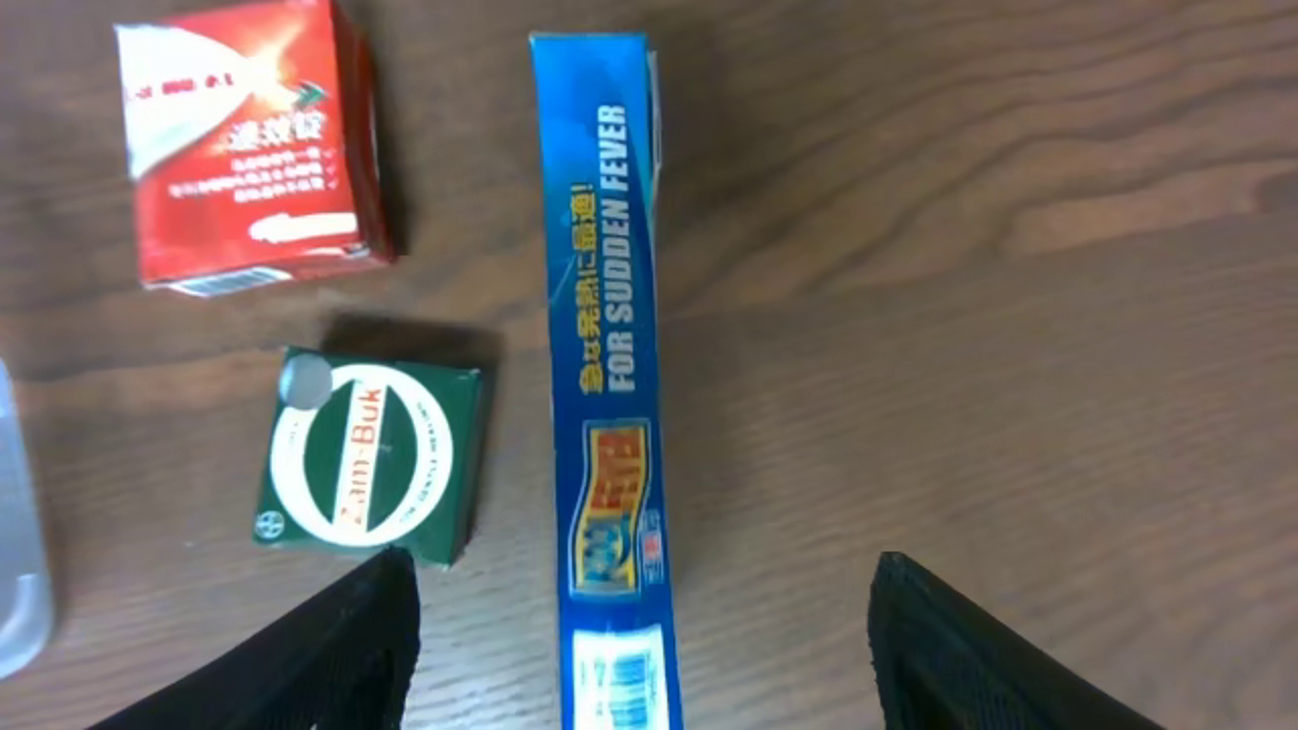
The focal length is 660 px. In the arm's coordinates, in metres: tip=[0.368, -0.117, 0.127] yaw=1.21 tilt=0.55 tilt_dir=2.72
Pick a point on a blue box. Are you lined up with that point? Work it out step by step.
Blue box: at (607, 366)
Going straight down, the gripper lands at: (635, 564)
Error right in the picture ≈ -0.007 m
Error up in the picture ≈ 0.038 m
Picture right, in the arm's axes = (cos(yaw), sin(yaw)) = (cos(1.21), sin(1.21)) = (0.353, 0.936)
Picture up, in the arm's axes = (-sin(yaw), cos(yaw)) = (-0.936, 0.353)
Move = error right * picture right + error up * picture up = -0.007 * (0.353, 0.936) + 0.038 * (-0.936, 0.353) = (-0.038, 0.007) m
Goal = tip + move = (0.368, -0.117) + (-0.038, 0.007) = (0.330, -0.110) m
Distance to move = sqrt((-0.038)^2 + 0.007^2) = 0.039 m
Lined up (within 0.02 m)? 0.039 >= 0.02, so no
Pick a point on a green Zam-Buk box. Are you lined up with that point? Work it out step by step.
Green Zam-Buk box: at (376, 457)
Going straight down, the gripper lands at: (635, 564)
Error right in the picture ≈ -0.079 m
Error up in the picture ≈ 0.018 m
Picture right, in the arm's axes = (cos(yaw), sin(yaw)) = (cos(1.21), sin(1.21)) = (0.353, 0.936)
Picture up, in the arm's axes = (-sin(yaw), cos(yaw)) = (-0.936, 0.353)
Move = error right * picture right + error up * picture up = -0.079 * (0.353, 0.936) + 0.018 * (-0.936, 0.353) = (-0.045, -0.068) m
Goal = tip + move = (0.368, -0.117) + (-0.045, -0.068) = (0.323, -0.185) m
Distance to move = sqrt((-0.045)^2 + (-0.068)^2) = 0.082 m
Lined up (within 0.02 m)? 0.082 >= 0.02, so no
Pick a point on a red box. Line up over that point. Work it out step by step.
Red box: at (250, 140)
Going straight down, the gripper lands at: (635, 564)
Error right in the picture ≈ -0.118 m
Error up in the picture ≈ 0.114 m
Picture right, in the arm's axes = (cos(yaw), sin(yaw)) = (cos(1.21), sin(1.21)) = (0.353, 0.936)
Picture up, in the arm's axes = (-sin(yaw), cos(yaw)) = (-0.936, 0.353)
Move = error right * picture right + error up * picture up = -0.118 * (0.353, 0.936) + 0.114 * (-0.936, 0.353) = (-0.148, -0.070) m
Goal = tip + move = (0.368, -0.117) + (-0.148, -0.070) = (0.220, -0.187) m
Distance to move = sqrt((-0.148)^2 + (-0.070)^2) = 0.164 m
Lined up before moving (within 0.02 m)? 0.164 >= 0.02, so no
